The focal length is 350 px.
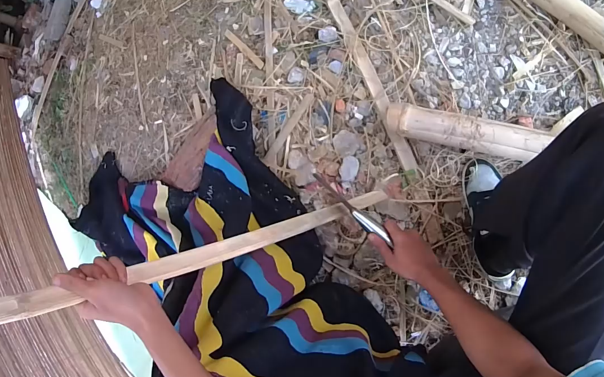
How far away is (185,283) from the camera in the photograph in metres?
0.599

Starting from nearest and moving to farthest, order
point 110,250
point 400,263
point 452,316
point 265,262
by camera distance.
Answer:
point 452,316 → point 400,263 → point 265,262 → point 110,250

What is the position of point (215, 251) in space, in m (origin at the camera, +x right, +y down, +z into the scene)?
(-0.115, 0.085, 0.446)

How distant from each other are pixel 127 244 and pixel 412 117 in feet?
2.975

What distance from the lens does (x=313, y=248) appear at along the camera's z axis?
0.729 metres

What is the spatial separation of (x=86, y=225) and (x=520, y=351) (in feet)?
3.799

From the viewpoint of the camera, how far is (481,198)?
59.7 centimetres

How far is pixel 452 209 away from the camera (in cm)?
68.7

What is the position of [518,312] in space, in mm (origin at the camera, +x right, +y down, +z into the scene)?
(283, 171, 371)

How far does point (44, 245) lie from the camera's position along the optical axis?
3.585 ft

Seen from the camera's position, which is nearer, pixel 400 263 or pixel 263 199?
pixel 400 263

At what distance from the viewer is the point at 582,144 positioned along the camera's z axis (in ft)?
0.773

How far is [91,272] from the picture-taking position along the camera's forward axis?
326mm

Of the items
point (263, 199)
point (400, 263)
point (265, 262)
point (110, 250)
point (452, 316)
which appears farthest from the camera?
point (110, 250)

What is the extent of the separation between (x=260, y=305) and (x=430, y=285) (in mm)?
269

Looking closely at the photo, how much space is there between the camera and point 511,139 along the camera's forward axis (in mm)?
563

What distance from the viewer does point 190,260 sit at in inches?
16.51

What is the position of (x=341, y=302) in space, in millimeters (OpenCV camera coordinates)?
(78, 232, 674)

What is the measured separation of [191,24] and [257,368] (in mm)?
916

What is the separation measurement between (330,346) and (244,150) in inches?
18.56

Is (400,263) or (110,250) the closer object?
(400,263)

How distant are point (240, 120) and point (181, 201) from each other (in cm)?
28.7
